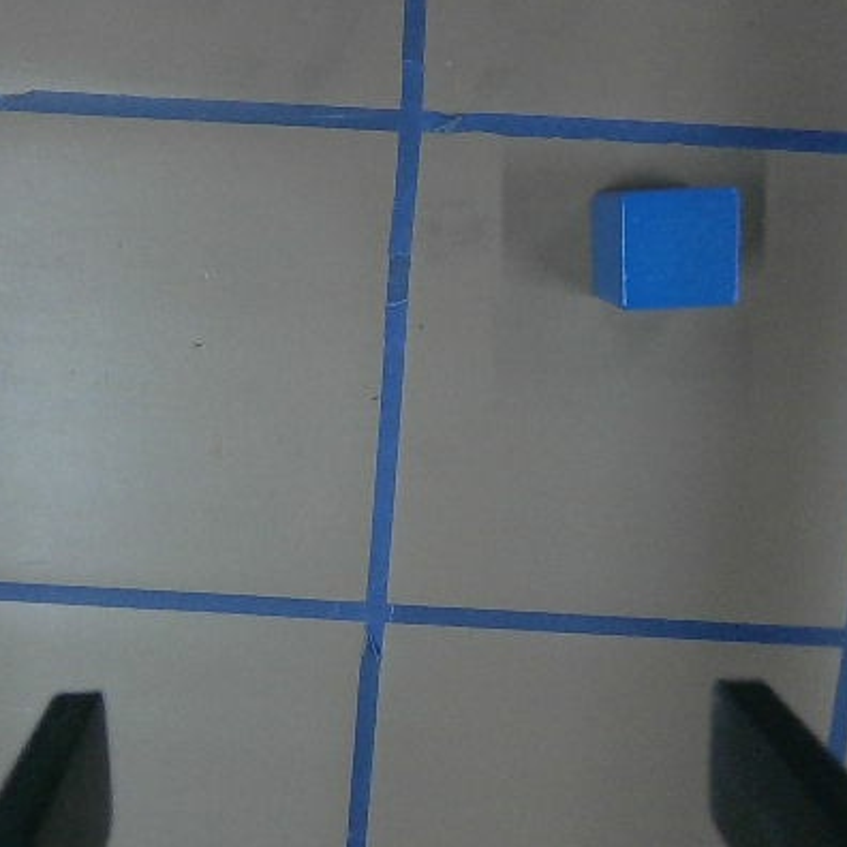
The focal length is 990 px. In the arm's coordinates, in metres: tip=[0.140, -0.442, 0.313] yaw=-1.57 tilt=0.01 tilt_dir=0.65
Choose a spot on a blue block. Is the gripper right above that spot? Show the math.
Blue block: at (664, 244)
Going straight down, the gripper lands at: (366, 413)
Gap right in the picture ≈ 0.123 m
Gap up in the picture ≈ 0.076 m
Picture right, in the arm's axes = (cos(yaw), sin(yaw)) = (cos(-1.57), sin(-1.57)) = (0.001, -1.000)
Picture up, in the arm's axes = (-sin(yaw), cos(yaw)) = (1.000, 0.001)
Move = gap right · picture right + gap up · picture up = 0.123 · (0.001, -1.000) + 0.076 · (1.000, 0.001) = (0.076, -0.123) m
New position = tip + move = (0.140, -0.442) + (0.076, -0.123) = (0.216, -0.565) m
Length of the move = √(0.076² + (-0.123)²) = 0.145 m
Lined up (within 0.02 m)? 0.145 ≥ 0.02, so no
